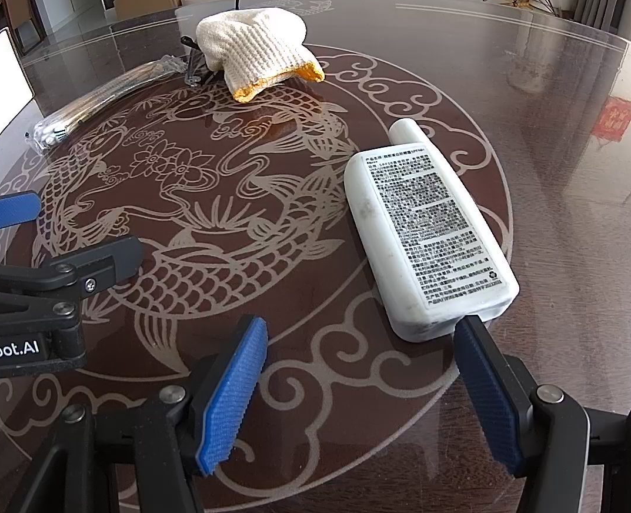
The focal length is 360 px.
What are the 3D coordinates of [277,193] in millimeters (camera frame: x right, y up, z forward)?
(-18, 30, 170)

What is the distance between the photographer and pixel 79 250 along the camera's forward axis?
4.77 inches

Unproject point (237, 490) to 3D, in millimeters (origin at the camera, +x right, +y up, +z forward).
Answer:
(-28, -77, 99)

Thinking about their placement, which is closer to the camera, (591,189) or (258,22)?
(591,189)

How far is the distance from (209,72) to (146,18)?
1.042 feet

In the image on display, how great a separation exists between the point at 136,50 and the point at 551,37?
46.5 centimetres

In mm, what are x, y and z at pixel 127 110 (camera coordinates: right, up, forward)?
(-150, 109, 239)

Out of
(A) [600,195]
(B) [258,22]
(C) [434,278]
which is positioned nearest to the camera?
(C) [434,278]

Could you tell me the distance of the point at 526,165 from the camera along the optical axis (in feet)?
0.551

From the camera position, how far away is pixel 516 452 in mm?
62

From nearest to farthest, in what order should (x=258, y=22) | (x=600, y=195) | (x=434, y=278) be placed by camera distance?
(x=434, y=278)
(x=600, y=195)
(x=258, y=22)

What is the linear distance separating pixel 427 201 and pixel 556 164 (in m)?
0.101

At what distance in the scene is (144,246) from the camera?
0.160m

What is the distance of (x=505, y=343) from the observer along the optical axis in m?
0.118

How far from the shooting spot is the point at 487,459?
96 mm

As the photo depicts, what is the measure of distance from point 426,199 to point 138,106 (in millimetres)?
230

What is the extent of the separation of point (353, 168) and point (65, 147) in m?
0.231

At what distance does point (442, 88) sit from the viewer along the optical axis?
21.5cm

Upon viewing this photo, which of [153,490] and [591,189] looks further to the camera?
[591,189]

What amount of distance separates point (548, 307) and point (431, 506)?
0.089 metres

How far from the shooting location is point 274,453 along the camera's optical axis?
10.6cm

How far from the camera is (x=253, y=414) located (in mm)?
114

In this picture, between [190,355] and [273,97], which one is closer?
[190,355]
